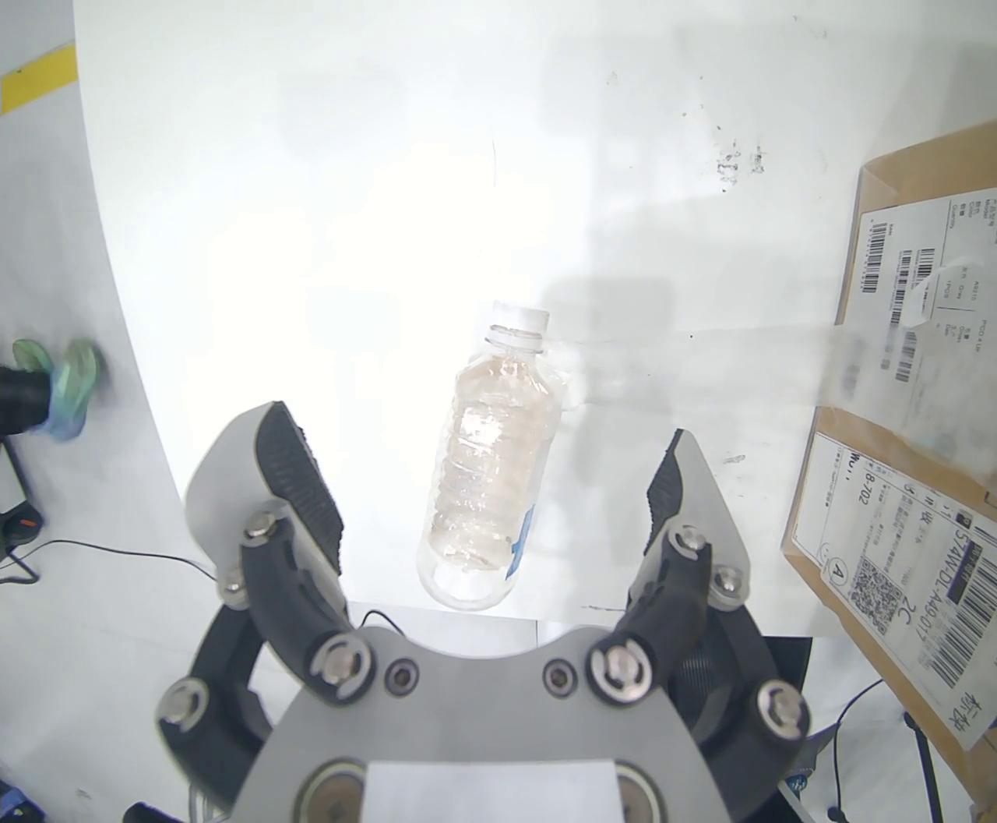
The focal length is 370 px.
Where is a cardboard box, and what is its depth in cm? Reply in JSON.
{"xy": [874, 552], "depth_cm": 17.2}
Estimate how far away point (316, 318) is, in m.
0.245
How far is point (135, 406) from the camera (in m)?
1.018
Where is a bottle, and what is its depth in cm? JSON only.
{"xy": [476, 564], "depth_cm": 21.5}
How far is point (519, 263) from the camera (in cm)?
21.6
